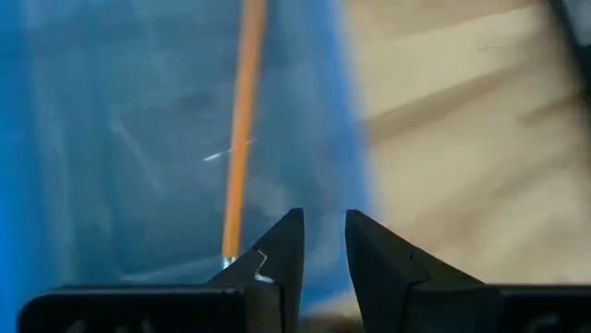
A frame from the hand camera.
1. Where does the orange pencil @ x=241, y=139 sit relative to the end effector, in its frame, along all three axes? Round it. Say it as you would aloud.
four centimetres to the left; one centimetre up; seven centimetres forward
